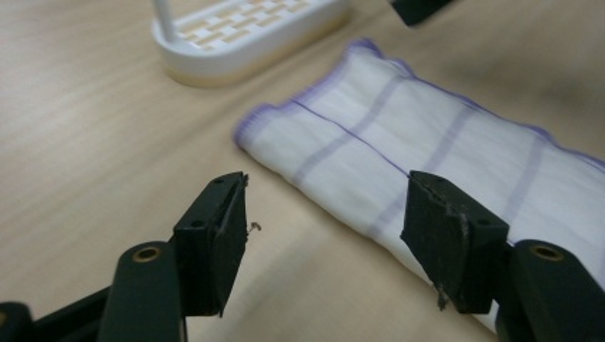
Need the farther of the surface at x=383, y=305 and the surface at x=251, y=116 from the camera. -> The surface at x=251, y=116
Work out how far the surface at x=260, y=227 is from the camera's viewpoint. I need it in cm. Round it. -> 15 centimeters
Depth reading at the surface at x=391, y=214 (cm)? Round it. -> 16 centimeters
Which of the surface at x=391, y=207 and the surface at x=234, y=46 is at the front, depth-wise? -> The surface at x=391, y=207
how far the surface at x=251, y=116 from the surface at x=14, y=251
I need it in cm. Round it. -> 13 centimeters
